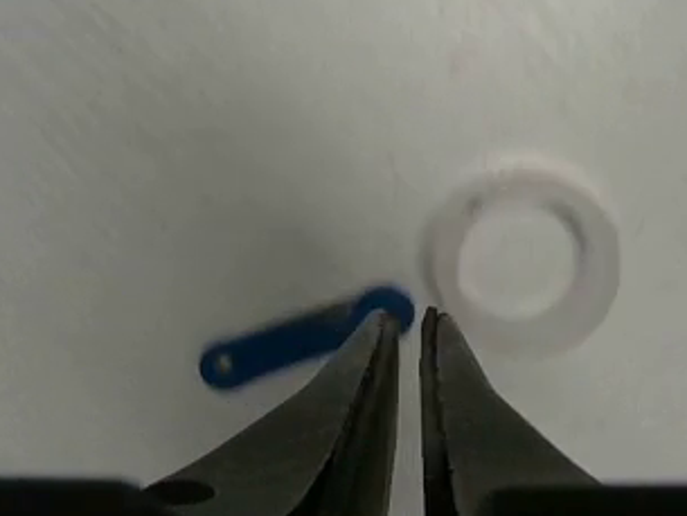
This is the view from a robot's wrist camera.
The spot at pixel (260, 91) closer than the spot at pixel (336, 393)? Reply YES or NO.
NO
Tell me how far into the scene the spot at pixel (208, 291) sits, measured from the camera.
It's roughly 264 mm from the lens.
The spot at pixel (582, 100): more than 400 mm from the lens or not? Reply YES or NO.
NO
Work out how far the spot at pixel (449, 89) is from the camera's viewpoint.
Maybe 248 mm.
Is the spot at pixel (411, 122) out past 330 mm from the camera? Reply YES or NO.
NO
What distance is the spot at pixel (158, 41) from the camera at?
Roughly 248 mm from the viewpoint.
